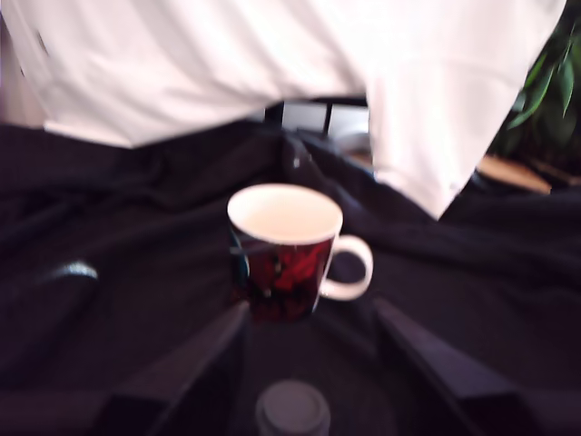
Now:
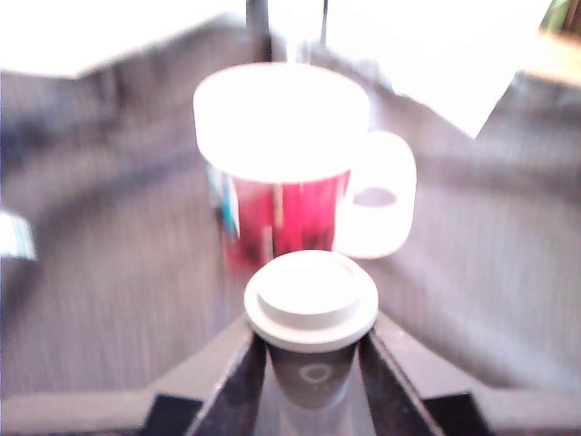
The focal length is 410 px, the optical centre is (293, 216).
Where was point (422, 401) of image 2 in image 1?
on the gripper
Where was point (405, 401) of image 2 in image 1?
on the gripper
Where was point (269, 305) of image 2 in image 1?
moved
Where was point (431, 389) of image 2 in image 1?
on the gripper
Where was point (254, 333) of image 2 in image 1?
on the gripper
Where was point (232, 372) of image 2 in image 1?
on the gripper
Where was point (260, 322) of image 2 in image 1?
moved
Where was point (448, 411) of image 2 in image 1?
on the gripper
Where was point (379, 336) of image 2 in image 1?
on the gripper
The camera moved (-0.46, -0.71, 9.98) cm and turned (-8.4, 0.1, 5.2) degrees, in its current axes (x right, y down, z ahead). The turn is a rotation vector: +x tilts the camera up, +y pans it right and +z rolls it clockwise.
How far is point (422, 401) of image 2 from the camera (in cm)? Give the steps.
Match in image 1: it moves with the camera, so can't triangulate
Estimated depth ≈ 7.7 cm
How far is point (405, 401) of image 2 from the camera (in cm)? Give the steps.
Match in image 1: it moves with the camera, so can't triangulate
Estimated depth ≈ 8.6 cm
